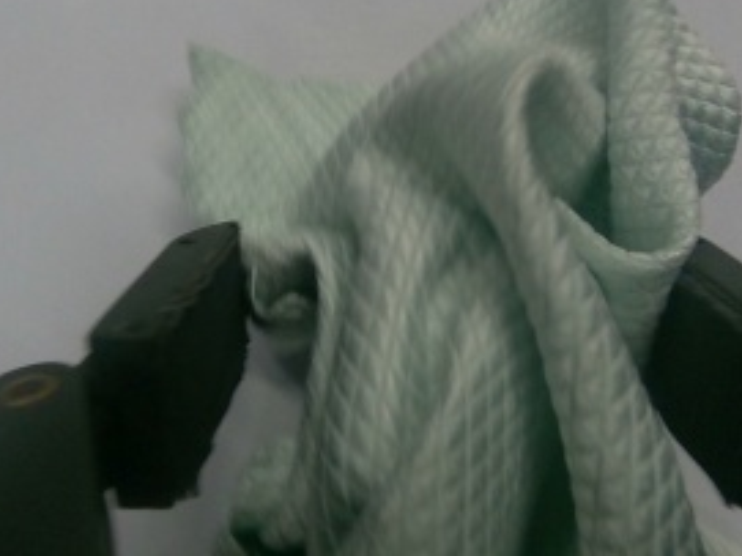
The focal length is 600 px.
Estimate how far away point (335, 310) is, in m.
0.083
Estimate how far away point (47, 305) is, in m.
0.118
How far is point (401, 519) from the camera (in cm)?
6.9
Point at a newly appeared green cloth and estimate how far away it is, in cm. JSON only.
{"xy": [464, 204], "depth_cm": 8.1}
